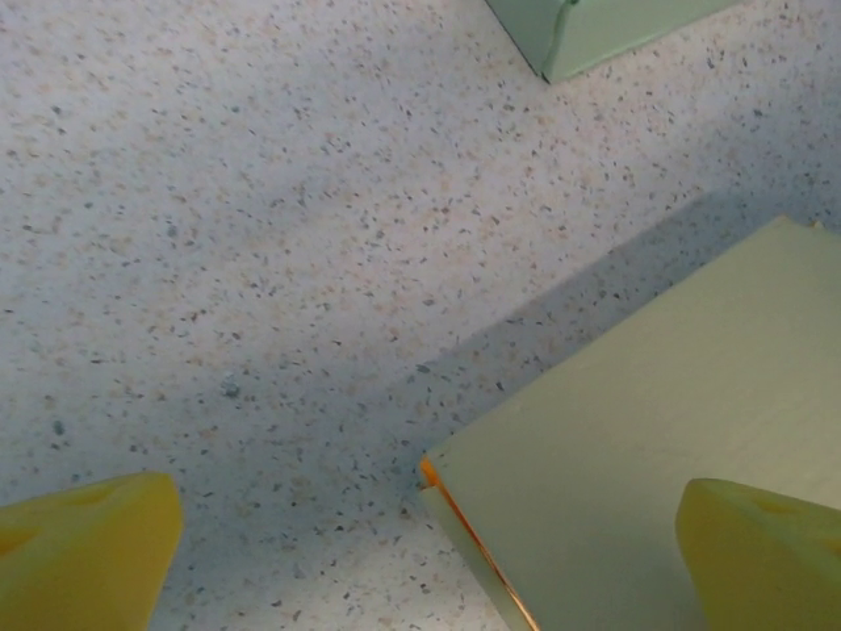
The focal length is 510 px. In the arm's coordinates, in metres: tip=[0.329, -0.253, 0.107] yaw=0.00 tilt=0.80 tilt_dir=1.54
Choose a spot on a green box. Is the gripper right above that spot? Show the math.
Green box: at (561, 36)
Where the gripper would land: (420, 495)
Gap right in the picture ≈ 0.055 m
Gap up in the picture ≈ 0.176 m
Picture right, in the arm's axes = (cos(yaw), sin(yaw)) = (cos(0.00), sin(0.00)) = (1.000, 0.000)
Picture up, in the arm's axes = (-sin(yaw), cos(yaw)) = (0.000, 1.000)
Move = gap right × picture right + gap up × picture up = 0.055 × (1.000, 0.000) + 0.176 × (0.000, 1.000) = (0.055, 0.176) m
Target = tip + move = (0.329, -0.253) + (0.055, 0.176) = (0.384, -0.077) m
Length of the move = √(0.055² + 0.176²) = 0.184 m
Lined up (within 0.02 m)? 0.184 ≥ 0.02, so no
